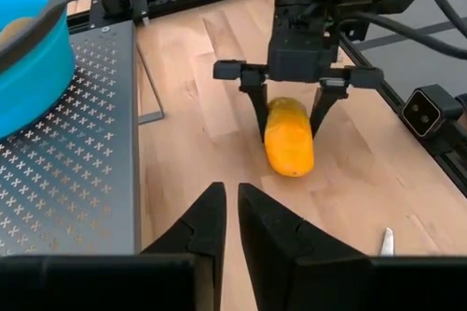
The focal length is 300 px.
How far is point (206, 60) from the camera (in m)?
0.517
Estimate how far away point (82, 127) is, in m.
0.241
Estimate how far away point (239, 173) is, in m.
0.371
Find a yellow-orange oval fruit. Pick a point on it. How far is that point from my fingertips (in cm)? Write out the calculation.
Where the fingertips would meet: pixel (232, 198), depth ≈ 11.0 cm
Yellow-orange oval fruit: pixel (288, 132), depth ≈ 33.7 cm
Forward = object depth - fingertip depth = 33.7 - 11.0 = 22.7 cm
Right of the fingertips ≈ 8.3 cm
Down from the fingertips ≈ -3.4 cm
Total distance = √(forward² + right² + down²) = √(22.7² + 8.3² + (-3.4)²) = 24.4 cm
